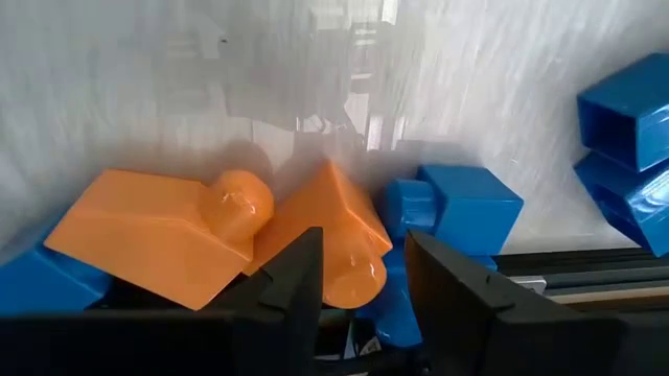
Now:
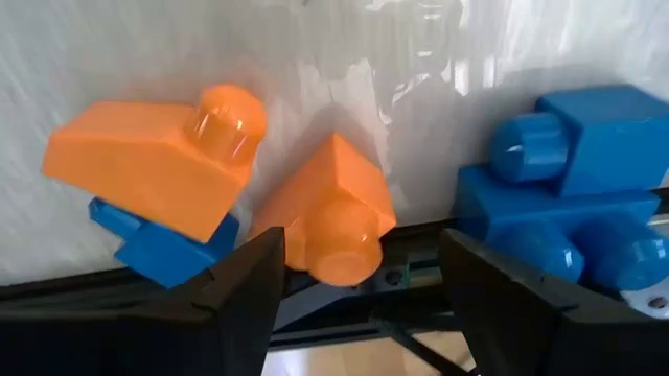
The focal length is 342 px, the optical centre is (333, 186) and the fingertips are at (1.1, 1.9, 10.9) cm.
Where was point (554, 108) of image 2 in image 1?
[430, 178]
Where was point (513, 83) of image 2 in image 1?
[401, 150]
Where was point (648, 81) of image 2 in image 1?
[498, 169]
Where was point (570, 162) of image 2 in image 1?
[436, 226]
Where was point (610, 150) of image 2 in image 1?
[467, 221]
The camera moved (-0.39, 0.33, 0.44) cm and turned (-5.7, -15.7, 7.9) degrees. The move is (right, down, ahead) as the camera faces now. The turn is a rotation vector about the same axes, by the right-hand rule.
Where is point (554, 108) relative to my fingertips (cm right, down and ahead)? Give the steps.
Same point in image 1: (430, 178)
Lens distortion: small, but the shift is too small to rely on once the turn is undone
Depth by eye ≈ 13.0 cm
Right of the camera = (x − centre x) × depth / focal length = (554 − 333) × 13.0 / 342 = 8.4 cm
Down from the camera = (y − centre y) × depth / focal length = (108 − 186) × 13.0 / 342 = -3.0 cm
From the fingertips = (right, down, depth) − fingertips = (8.4, -3.0, 13.0) − (1.1, 1.9, 10.9) = (7.3, -4.9, 2.1) cm
If I closed now, would that point be between the fingertips? no
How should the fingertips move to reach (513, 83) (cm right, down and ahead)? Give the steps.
Same point in image 1: (401, 150)
Lens distortion: small, but the shift is too small to rely on once the turn is undone
Depth by eye ≈ 13.6 cm
Right of the camera ≈ 7.3 cm
Down from the camera ≈ -4.2 cm
From the fingertips = (right, down, depth) − fingertips = (7.3, -4.2, 13.6) − (1.1, 1.9, 10.9) = (6.2, -6.1, 2.7) cm
If I closed now, would that point be between the fingertips? no
